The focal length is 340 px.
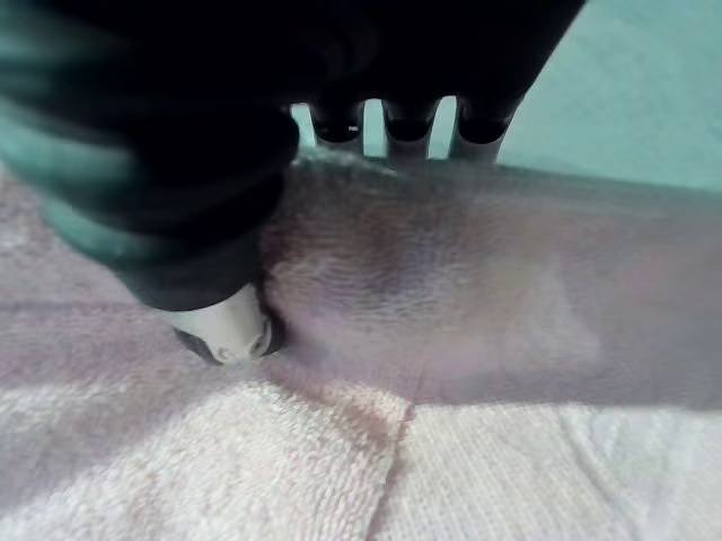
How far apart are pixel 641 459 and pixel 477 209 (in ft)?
0.413

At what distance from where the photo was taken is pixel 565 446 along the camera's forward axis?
0.461 ft

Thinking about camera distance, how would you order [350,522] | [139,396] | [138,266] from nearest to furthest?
[138,266] → [350,522] → [139,396]

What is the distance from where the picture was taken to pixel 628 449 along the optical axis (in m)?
0.142

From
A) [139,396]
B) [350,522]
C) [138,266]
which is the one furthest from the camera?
[139,396]

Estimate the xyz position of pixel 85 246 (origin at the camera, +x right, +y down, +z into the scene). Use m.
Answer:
(-0.051, -0.007, 0.065)

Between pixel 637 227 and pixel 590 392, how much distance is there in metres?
0.080

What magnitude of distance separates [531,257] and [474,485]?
98mm

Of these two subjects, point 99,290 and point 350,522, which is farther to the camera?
point 99,290

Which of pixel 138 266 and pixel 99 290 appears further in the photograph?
pixel 99 290

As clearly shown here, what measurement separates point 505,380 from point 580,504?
0.054 metres

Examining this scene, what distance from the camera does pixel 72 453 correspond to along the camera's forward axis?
123 mm

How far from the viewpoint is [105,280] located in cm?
13.6

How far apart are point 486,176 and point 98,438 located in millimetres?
188

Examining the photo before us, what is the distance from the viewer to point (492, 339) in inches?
5.69

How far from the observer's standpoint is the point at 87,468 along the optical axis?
123 mm

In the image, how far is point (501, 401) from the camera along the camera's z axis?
0.142 m

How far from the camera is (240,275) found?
0.291ft

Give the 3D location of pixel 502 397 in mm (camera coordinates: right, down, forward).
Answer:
(63, 47, 142)

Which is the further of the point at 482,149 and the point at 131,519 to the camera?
the point at 482,149

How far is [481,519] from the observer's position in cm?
12.3

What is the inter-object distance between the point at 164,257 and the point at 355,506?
0.102 metres

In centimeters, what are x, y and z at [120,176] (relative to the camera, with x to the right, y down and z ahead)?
(-3.6, -1.7, 5.3)
